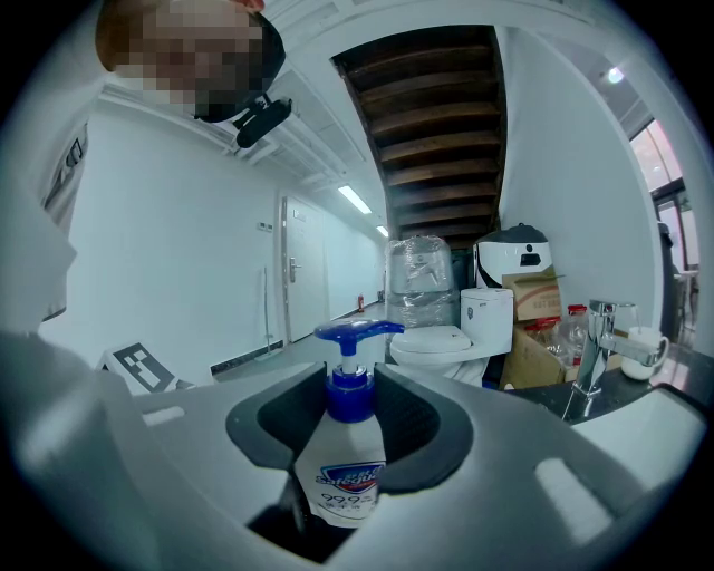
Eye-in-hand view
Which one is closer up, pixel (451, 239) or pixel (366, 242)?
pixel (451, 239)
Can you tell how far pixel (437, 341) is from the camera? (in m)
0.79
Which would the camera see as farther away: pixel (318, 270) or pixel (269, 187)?
pixel (318, 270)
What's the straight distance from pixel (451, 239) over to pixel (366, 242)? (in m)
2.64
What's the distance from my viewpoint to pixel (234, 308)? (in m)
1.45
Pixel (408, 297) — depth? (in m)
1.20
